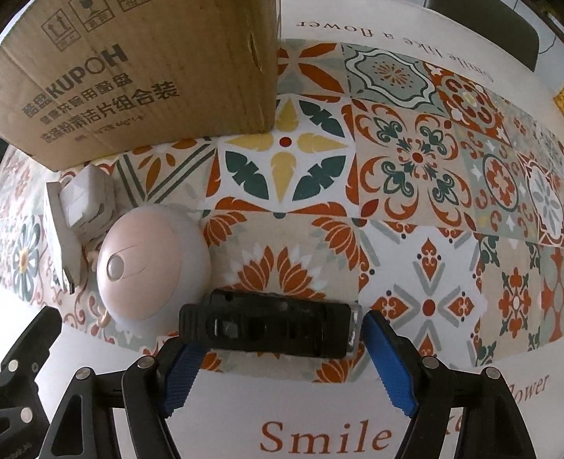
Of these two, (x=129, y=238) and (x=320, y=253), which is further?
(x=320, y=253)

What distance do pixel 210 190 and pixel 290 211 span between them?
0.170ft

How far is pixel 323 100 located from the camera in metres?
0.162

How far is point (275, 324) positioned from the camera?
0.084 meters

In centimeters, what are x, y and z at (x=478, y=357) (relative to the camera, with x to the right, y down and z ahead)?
(13.3, 8.2, 10.3)

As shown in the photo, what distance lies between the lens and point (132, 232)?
0.337ft

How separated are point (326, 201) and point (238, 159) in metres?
0.062

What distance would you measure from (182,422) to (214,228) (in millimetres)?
125

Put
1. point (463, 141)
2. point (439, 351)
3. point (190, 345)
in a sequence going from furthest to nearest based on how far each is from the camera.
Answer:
point (463, 141) > point (439, 351) > point (190, 345)

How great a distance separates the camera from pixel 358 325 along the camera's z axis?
3.94 inches

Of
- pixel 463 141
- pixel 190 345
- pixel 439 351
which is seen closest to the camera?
pixel 190 345

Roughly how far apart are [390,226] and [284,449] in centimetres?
14.8

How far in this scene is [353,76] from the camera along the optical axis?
0.170m

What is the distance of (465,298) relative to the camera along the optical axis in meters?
0.115

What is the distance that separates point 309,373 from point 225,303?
59 mm

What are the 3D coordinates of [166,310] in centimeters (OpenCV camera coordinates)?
(-5.3, 3.6, 9.6)

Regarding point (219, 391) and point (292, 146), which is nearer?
point (219, 391)

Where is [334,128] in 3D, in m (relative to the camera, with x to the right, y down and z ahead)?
(0.035, -0.070, 0.153)

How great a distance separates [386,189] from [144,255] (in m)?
0.139

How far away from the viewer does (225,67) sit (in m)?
0.094

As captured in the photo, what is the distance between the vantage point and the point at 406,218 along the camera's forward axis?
13.2 cm

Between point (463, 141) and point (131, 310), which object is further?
point (463, 141)

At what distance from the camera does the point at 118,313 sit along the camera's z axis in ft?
0.305
